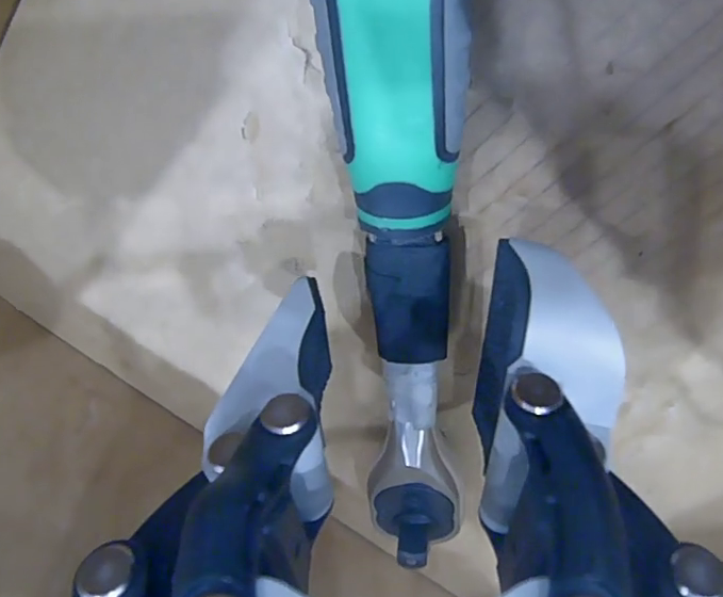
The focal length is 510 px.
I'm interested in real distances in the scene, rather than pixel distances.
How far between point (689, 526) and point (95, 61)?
0.788 feet

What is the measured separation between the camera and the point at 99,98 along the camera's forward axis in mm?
132

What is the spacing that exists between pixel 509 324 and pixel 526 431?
27mm

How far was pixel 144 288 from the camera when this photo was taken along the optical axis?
162mm

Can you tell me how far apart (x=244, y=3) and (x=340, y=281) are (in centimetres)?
7.4

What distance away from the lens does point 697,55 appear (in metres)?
0.098

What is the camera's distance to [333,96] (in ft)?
0.331

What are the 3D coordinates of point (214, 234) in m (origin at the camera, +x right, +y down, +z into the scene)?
(-0.041, -0.016, 0.148)

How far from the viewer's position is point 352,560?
20.4cm

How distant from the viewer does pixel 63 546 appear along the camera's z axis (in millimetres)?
146

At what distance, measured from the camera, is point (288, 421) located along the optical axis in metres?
0.089

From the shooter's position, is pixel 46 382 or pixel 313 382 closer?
pixel 313 382

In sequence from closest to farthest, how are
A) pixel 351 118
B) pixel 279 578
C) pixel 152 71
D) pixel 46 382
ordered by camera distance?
pixel 279 578
pixel 351 118
pixel 152 71
pixel 46 382

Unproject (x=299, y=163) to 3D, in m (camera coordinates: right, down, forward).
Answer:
(-0.016, -0.032, 0.132)

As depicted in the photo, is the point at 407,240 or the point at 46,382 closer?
the point at 407,240

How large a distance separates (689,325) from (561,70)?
0.082 m

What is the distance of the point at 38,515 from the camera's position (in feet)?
0.482

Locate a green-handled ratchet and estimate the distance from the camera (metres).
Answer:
(389, 16), 0.085 metres
